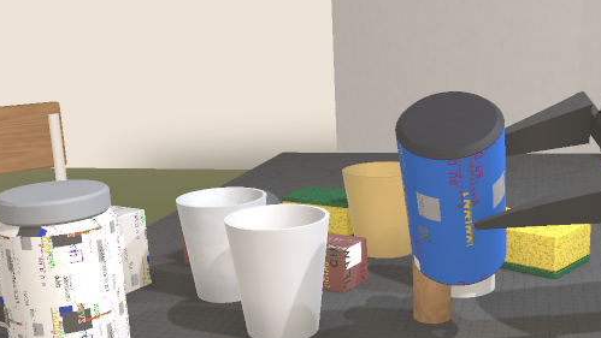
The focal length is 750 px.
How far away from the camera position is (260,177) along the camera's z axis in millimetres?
1184

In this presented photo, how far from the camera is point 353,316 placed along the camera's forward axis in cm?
59.7

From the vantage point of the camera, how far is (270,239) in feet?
1.729

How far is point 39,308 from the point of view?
1.484 feet

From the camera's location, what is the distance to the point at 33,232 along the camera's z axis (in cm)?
44.5

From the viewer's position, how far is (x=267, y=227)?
599 mm

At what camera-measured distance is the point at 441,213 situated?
18.45 inches

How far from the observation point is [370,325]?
579mm

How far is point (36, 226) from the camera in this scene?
1.469 ft
